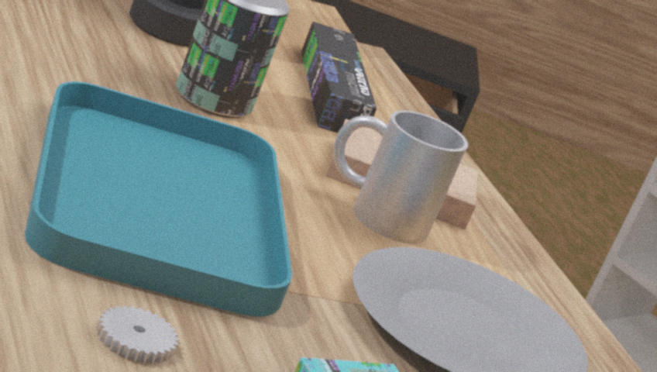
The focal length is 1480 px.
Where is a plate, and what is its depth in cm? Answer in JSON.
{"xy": [464, 314], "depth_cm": 114.3}
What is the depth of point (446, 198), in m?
1.289
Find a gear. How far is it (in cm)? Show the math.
Position in the image: (137, 335)
Endpoints: (98, 322), (176, 348)
Span in the image = √((176 - 98)² + (348 - 322)²) = 82 px
Physical span ≈ 5.2 cm
Distance = focal length · physical span / span in the image = 1480 · 5.2 / 82 = 93.9 cm
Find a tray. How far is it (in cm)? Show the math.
Position in the image: (160, 201)
Endpoints: (38, 164), (286, 230)
Span in the image = √((286 - 38)² + (230 - 164)²) = 257 px
Physical span ≈ 19.0 cm
Distance = focal length · physical span / span in the image = 1480 · 19.0 / 257 = 109.4 cm
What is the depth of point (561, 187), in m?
4.122
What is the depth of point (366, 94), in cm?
140.7
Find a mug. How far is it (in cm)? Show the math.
Position in the image: (403, 173)
Endpoints: (333, 144), (446, 193)
Span in the image = √((446 - 333)² + (193 - 144)²) = 123 px
Physical span ≈ 10.5 cm
Distance = focal length · physical span / span in the image = 1480 · 10.5 / 123 = 126.3 cm
